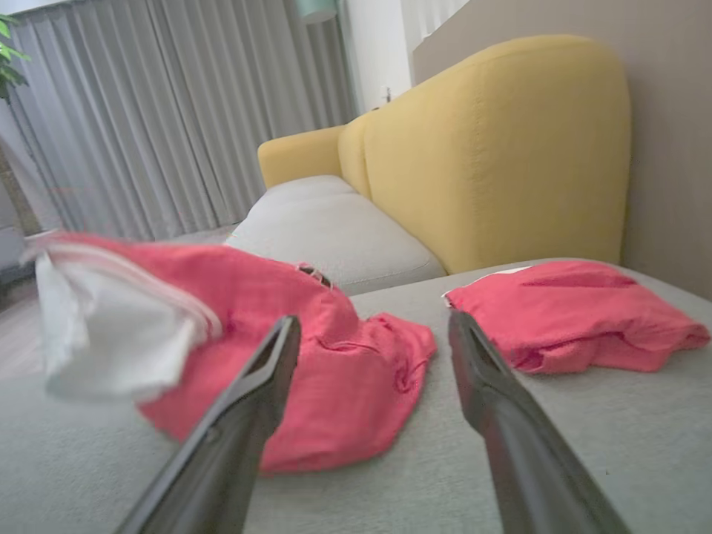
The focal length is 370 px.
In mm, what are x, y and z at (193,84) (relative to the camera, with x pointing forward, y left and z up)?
(3464, 1462, 1641)

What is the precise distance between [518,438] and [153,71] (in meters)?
4.181

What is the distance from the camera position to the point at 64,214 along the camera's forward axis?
11.809 feet

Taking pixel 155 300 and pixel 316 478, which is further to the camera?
pixel 155 300

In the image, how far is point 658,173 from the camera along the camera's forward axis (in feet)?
1.934

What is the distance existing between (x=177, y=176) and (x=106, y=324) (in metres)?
3.866

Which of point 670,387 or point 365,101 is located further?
point 365,101

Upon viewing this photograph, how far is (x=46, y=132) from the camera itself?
134.01 inches

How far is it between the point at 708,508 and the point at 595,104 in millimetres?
592

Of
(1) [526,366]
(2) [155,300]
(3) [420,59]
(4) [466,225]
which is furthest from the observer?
(3) [420,59]

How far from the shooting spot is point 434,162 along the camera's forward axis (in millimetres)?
733

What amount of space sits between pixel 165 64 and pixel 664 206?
3.938m

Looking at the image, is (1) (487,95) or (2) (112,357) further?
(1) (487,95)

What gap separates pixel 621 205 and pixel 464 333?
2.327 ft

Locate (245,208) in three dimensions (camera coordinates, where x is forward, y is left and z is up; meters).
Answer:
(3.799, 1.110, 0.581)

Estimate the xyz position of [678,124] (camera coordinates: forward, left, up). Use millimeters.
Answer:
(541, -491, 219)

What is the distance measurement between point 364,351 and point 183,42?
13.143ft

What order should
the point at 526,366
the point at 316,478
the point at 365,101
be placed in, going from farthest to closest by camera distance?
the point at 365,101 → the point at 526,366 → the point at 316,478

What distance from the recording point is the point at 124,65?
3.351 meters

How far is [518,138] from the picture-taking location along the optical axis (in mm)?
576

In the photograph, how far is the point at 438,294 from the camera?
0.449m

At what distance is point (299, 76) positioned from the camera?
11.693 feet

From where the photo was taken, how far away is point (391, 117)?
108.1cm
